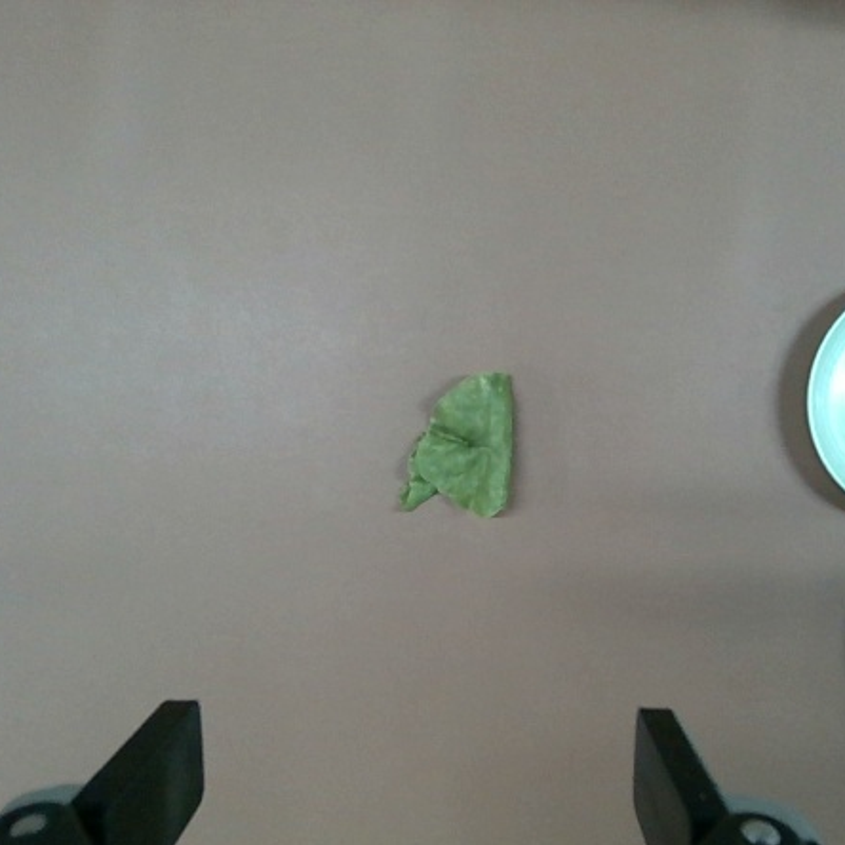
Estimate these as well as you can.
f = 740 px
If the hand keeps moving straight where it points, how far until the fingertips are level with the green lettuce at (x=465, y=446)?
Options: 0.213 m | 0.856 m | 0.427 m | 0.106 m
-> 0.427 m
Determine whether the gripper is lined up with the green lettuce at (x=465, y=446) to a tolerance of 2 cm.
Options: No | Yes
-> No
